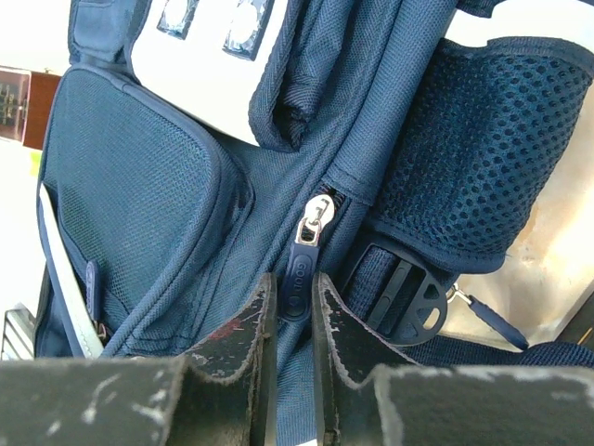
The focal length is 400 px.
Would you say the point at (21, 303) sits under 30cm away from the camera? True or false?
False
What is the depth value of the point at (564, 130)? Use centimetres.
11.0cm or so.
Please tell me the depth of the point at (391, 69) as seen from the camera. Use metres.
Roughly 0.123m from the viewpoint.
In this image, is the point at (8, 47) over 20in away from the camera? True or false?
True
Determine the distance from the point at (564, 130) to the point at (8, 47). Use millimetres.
~749mm
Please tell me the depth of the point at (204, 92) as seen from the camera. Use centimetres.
16.9cm.
